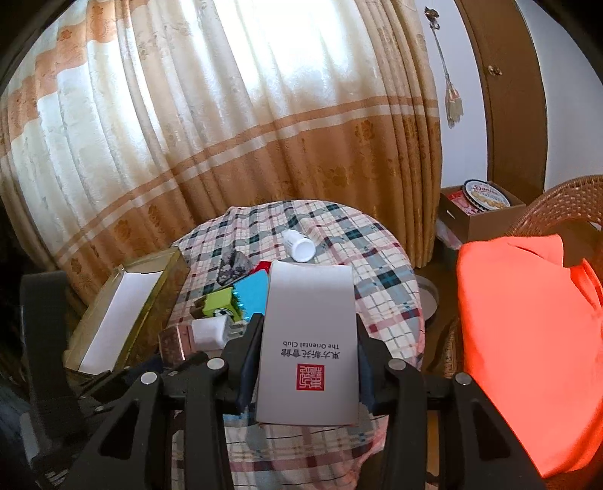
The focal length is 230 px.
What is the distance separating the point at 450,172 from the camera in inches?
34.75

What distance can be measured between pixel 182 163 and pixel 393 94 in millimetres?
697

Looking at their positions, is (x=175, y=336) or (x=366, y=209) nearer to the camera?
(x=175, y=336)

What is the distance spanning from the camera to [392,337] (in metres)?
0.189

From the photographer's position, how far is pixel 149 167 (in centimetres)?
62.2

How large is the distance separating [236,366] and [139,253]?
92.8cm

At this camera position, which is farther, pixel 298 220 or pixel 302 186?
pixel 302 186

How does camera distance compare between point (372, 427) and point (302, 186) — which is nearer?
point (372, 427)

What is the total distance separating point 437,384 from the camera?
2.63 inches

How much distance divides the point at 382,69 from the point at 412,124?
0.214m

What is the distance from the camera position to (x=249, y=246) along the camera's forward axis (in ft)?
1.365

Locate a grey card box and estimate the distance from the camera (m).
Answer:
[307,339], 0.099 m

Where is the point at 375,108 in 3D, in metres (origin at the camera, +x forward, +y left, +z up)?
(0.604, -0.228, 0.484)

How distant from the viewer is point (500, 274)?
310 millimetres

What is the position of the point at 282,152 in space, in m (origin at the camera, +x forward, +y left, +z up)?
(0.649, 0.066, 0.324)

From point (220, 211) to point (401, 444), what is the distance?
75.8 cm

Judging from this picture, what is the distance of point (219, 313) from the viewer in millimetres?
263

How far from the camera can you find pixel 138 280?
1.328 feet
